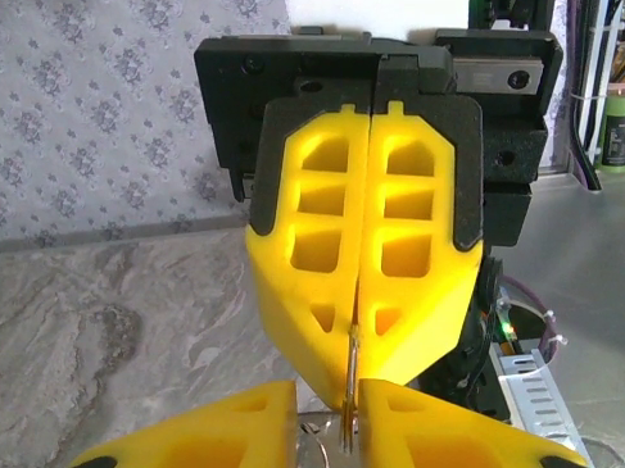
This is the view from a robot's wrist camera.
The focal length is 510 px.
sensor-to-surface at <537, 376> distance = 458 millimetres
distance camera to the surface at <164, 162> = 752 millimetres
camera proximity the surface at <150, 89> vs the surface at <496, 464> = the surface at <496, 464>
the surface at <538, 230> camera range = 627 millimetres
